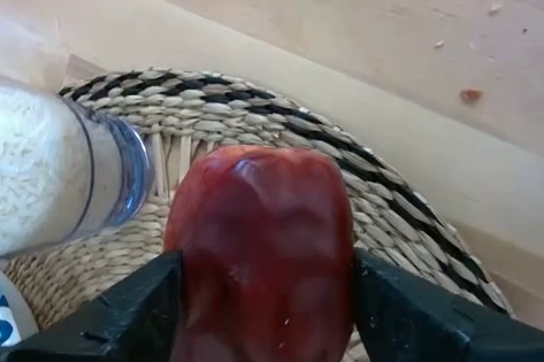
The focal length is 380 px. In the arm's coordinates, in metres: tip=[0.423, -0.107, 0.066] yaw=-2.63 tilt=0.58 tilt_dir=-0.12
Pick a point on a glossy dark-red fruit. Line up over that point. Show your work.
Glossy dark-red fruit: at (260, 259)
Where the gripper would land: (272, 268)
Offset right in the picture ≈ 0.003 m
Offset up in the picture ≈ 0.006 m
Picture right, in the arm's axes = (cos(yaw), sin(yaw)) = (cos(-2.63), sin(-2.63)) = (-0.872, -0.490)
Picture up, in the arm's axes = (-sin(yaw), cos(yaw)) = (0.490, -0.872)
Move = offset right * picture right + offset up * picture up = 0.003 * (-0.872, -0.490) + 0.006 * (0.490, -0.872) = (0.000, -0.007) m
Target = tip + move = (0.423, -0.107) + (0.000, -0.007) = (0.423, -0.114) m
Length of the move = sqrt(0.000^2 + (-0.007)^2) = 0.007 m
Already lined up (within 0.02 m)? 0.007 < 0.02, so yes
